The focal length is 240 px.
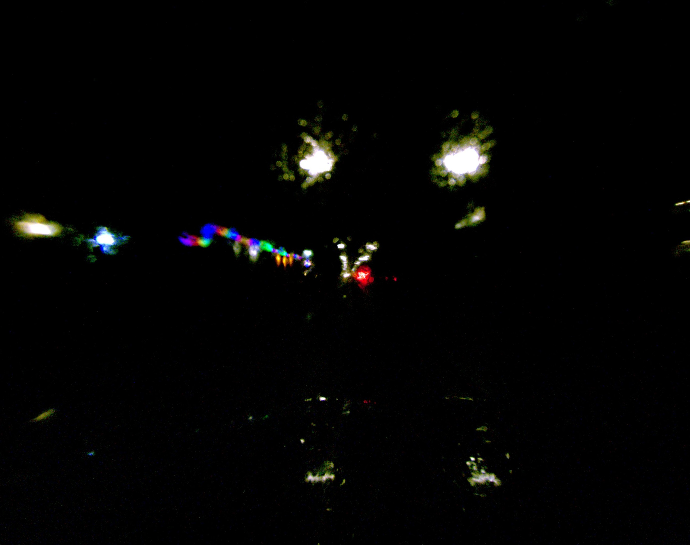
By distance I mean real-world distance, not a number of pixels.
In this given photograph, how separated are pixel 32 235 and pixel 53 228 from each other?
1.22 m

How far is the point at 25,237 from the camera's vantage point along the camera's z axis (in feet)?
28.8

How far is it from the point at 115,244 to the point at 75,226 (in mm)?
20042

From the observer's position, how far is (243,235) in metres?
24.3

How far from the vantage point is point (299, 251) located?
49.0 metres

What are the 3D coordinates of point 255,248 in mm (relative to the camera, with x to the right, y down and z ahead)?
(-10208, -3011, 27258)

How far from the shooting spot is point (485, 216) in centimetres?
3984

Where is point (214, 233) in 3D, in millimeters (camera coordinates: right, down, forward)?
(-10288, -3211, 18844)

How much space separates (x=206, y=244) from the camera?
1832 cm

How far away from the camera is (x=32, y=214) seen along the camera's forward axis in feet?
29.6

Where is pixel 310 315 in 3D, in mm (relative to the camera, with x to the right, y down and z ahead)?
(-1444, 1629, 9805)

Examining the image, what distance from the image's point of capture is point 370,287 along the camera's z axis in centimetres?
2882

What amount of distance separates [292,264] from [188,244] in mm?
27671

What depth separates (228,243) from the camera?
67.5 ft

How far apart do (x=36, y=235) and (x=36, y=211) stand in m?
1.08

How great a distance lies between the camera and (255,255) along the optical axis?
27212 mm
